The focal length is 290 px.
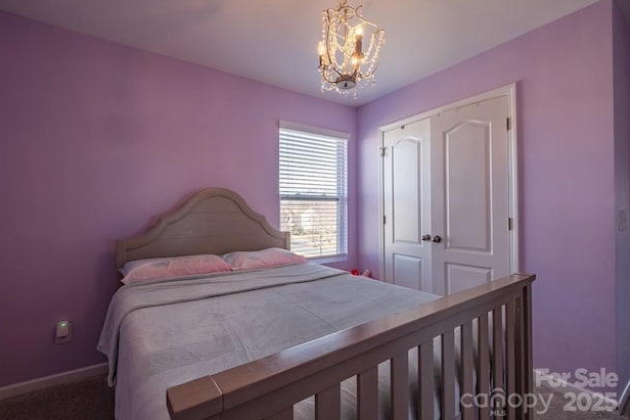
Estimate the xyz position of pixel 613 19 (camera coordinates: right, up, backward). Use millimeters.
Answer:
(1854, 1182, -1811)

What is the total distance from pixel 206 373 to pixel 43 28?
2633 mm

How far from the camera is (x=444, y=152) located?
2699mm

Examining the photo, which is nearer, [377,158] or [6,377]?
[6,377]

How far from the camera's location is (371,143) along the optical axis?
348 centimetres

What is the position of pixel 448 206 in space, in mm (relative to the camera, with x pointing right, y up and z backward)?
(1232, 28, -2682)

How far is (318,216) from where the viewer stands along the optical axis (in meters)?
3.37

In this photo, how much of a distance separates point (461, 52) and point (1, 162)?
137 inches

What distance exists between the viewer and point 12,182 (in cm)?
193

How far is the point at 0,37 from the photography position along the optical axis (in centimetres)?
190

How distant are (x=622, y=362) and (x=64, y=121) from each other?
4.08 meters

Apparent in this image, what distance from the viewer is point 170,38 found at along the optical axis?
2225 millimetres

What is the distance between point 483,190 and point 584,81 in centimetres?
93

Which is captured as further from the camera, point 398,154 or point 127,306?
point 398,154

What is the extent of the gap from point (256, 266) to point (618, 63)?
2838 millimetres

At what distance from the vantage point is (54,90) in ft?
6.75

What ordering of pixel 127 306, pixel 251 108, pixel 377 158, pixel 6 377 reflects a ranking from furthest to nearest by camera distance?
pixel 377 158 > pixel 251 108 > pixel 6 377 > pixel 127 306

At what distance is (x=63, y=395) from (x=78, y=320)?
48 centimetres

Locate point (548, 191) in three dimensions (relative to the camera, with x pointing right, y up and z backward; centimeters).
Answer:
(165, 13, -206)

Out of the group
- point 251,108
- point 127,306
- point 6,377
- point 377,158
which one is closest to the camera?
point 127,306

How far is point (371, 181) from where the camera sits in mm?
3485

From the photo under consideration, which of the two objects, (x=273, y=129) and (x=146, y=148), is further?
(x=273, y=129)

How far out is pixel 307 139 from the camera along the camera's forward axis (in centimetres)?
328
